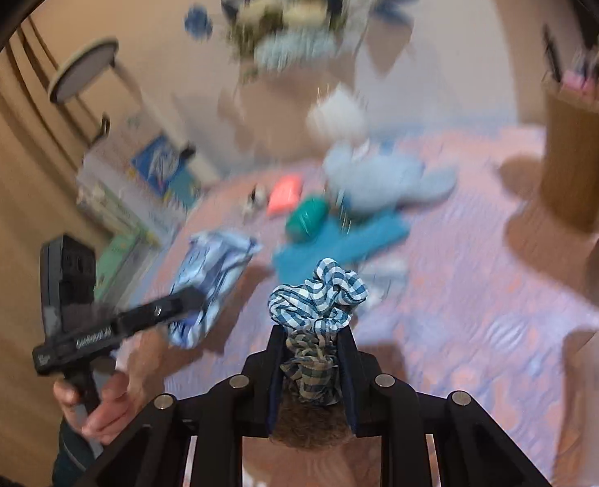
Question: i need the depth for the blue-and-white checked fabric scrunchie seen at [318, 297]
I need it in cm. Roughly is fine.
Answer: Roughly 12 cm.

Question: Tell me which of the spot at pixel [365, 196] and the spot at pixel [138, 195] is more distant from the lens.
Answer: the spot at pixel [138, 195]

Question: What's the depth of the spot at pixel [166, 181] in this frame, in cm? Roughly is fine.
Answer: Its depth is about 51 cm.

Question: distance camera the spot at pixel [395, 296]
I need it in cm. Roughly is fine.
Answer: Around 18 cm.

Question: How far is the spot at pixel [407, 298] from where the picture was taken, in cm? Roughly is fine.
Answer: That's 17 cm.

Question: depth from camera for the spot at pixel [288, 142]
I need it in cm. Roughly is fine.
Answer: 46 cm.

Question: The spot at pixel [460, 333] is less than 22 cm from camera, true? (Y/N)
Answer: Y.

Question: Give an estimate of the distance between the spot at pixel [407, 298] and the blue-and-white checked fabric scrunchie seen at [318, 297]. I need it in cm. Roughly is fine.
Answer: I'd say 9 cm.

